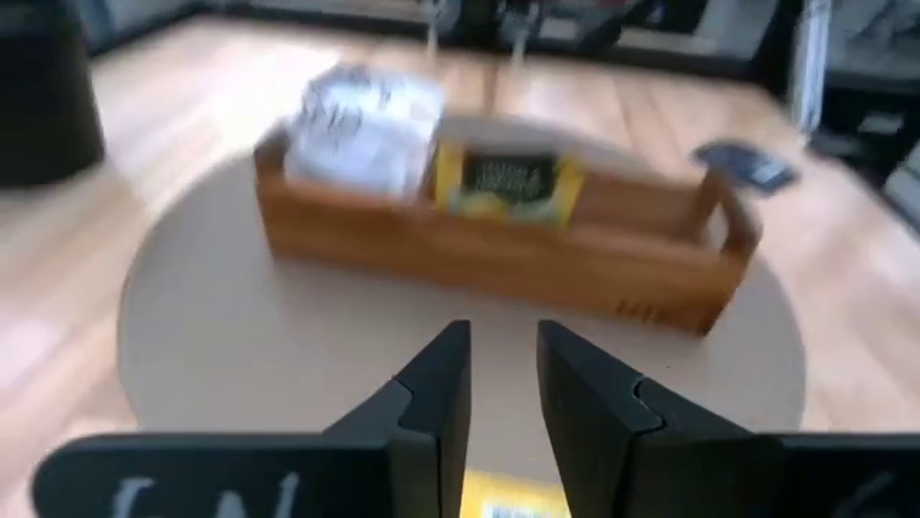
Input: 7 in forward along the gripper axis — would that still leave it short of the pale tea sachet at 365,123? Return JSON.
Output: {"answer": false}
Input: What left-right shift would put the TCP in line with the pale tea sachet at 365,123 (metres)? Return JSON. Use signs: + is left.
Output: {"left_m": 0.058}
